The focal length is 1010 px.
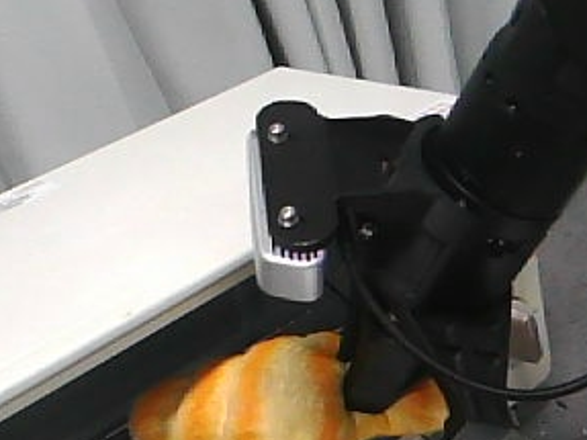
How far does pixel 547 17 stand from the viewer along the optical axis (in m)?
0.31

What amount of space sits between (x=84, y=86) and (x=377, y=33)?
10.24 inches

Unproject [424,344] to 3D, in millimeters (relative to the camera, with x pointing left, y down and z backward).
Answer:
(-48, 46, -367)

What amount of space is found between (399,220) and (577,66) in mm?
83

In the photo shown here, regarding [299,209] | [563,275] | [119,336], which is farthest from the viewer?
[563,275]

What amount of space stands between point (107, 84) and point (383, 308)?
1.285 ft

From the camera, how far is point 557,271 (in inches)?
28.71

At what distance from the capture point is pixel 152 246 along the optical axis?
454 mm

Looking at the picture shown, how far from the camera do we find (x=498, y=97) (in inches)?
13.17

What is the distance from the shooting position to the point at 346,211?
1.152ft

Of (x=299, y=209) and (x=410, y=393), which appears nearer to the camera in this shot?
(x=299, y=209)

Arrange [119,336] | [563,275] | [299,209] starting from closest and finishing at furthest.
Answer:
[299,209] < [119,336] < [563,275]

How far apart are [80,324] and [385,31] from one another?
0.51m

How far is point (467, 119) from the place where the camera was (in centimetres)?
35.0

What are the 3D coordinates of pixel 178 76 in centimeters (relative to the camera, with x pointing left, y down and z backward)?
(8.6, -10.8, -76.9)

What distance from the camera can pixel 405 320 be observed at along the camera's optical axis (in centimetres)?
36.8

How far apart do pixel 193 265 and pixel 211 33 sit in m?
0.39

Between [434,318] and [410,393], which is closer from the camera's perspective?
[434,318]

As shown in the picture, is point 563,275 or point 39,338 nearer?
point 39,338

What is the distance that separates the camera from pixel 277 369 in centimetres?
44.9

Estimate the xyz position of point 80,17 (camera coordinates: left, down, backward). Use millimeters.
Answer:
(142, -135, -685)

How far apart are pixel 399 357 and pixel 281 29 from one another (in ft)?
1.51

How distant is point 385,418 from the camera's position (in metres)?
0.43
